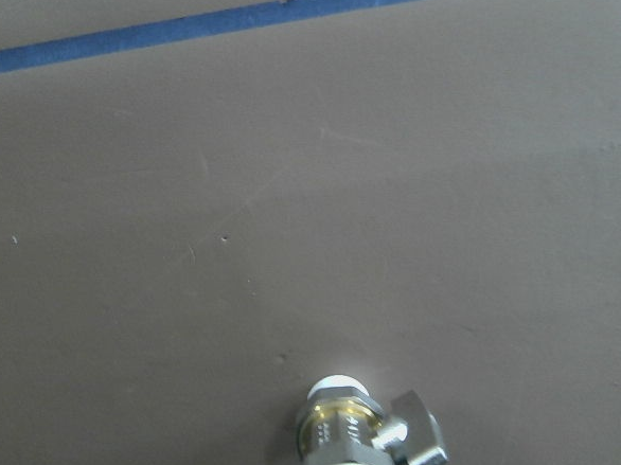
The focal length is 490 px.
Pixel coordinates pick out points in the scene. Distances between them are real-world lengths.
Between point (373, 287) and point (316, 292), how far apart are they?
0.090ft

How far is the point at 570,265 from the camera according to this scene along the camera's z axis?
231mm

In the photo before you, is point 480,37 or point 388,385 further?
point 388,385

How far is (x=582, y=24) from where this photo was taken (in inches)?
8.60

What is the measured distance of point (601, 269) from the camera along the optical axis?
0.232 metres

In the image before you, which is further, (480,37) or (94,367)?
(94,367)

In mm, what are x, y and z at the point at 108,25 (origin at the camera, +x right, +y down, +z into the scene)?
(-90, -92, 221)

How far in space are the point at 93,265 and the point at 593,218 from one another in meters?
0.236

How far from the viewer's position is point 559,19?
218mm

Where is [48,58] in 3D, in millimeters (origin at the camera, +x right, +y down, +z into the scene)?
(-118, -78, 223)

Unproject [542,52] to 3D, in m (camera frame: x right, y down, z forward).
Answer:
(0.103, -0.080, 0.220)

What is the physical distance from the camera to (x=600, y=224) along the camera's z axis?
0.751 ft

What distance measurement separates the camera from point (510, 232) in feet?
0.754

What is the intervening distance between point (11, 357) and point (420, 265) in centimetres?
20.5

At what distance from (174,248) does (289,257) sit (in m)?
0.055

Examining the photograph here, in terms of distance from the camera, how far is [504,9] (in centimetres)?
21.8

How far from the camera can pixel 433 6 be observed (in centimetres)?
21.8

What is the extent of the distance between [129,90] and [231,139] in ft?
0.166

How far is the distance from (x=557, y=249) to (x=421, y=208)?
0.220 feet

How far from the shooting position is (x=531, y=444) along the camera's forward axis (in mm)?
243
